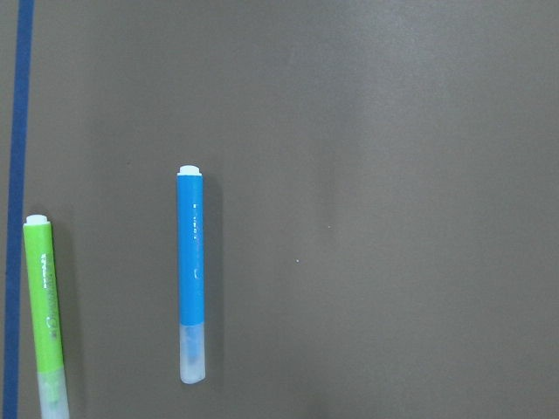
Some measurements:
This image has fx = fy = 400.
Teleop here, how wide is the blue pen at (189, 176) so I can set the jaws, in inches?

roughly 0.6 in

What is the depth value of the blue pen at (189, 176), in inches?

roughly 9.5 in

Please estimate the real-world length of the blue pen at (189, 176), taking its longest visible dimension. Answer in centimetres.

roughly 13.5 cm

